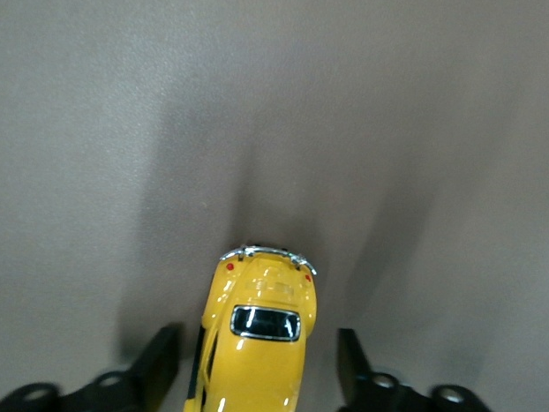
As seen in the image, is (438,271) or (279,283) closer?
(279,283)

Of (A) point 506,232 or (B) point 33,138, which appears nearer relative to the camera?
(B) point 33,138

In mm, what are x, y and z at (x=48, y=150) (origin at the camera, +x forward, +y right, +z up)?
(128, -84, 21)

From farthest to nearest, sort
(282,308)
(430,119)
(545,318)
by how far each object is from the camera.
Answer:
(545,318), (430,119), (282,308)

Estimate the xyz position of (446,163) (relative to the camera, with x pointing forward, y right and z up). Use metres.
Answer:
(0.149, 0.075, 0.019)

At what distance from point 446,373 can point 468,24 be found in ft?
0.536

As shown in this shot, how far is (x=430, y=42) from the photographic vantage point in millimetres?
138

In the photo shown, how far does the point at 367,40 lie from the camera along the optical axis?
0.444 ft

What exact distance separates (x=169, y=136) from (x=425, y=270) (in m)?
0.127

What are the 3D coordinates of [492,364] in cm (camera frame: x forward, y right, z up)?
(17.3, 11.3, -8.3)

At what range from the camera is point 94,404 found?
0.320ft

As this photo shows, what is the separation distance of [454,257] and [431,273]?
0.014m

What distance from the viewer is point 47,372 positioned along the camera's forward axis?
0.473ft

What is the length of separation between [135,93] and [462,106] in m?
0.133

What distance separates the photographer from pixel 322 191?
0.145 meters

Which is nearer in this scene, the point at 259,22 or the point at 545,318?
the point at 259,22

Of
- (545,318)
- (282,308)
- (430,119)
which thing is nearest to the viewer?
(282,308)

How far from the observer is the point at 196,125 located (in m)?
0.133

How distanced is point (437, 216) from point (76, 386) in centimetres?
17.5

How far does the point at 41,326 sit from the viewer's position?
0.461 ft

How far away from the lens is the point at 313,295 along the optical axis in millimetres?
134

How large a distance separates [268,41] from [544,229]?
0.155 metres

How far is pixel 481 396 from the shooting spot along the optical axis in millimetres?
175
